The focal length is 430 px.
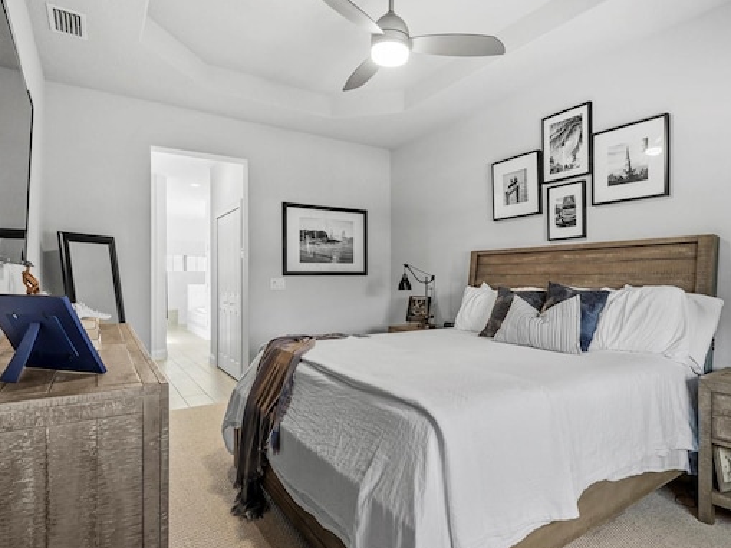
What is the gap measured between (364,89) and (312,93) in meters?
0.52

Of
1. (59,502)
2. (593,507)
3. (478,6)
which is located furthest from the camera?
(478,6)

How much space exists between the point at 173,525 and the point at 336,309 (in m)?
3.12

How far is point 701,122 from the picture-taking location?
8.28 ft

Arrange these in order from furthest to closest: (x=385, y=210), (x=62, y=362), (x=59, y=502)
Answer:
(x=385, y=210) > (x=62, y=362) > (x=59, y=502)

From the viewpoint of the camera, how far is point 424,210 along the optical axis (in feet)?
16.0

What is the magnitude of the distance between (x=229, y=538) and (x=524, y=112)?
3.68m

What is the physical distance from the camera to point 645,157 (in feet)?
9.15

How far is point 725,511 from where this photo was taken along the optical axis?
2047 mm

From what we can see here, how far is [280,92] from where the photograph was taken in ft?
14.0

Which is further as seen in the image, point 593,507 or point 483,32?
point 483,32

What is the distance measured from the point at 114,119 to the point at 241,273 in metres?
1.73

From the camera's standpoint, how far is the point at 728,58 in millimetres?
2424

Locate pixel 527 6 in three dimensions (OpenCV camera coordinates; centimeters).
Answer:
(109, -178, 288)

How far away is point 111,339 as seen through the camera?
77.4 inches

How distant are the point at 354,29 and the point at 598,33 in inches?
66.3

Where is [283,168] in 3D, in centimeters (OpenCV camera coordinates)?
(-86, -113, 483)

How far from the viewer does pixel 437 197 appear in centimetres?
469

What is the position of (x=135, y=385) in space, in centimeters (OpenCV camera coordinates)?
(-51, 25, 101)

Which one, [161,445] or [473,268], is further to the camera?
[473,268]

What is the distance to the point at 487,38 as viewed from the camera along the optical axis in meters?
2.43

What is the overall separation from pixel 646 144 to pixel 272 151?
3498mm
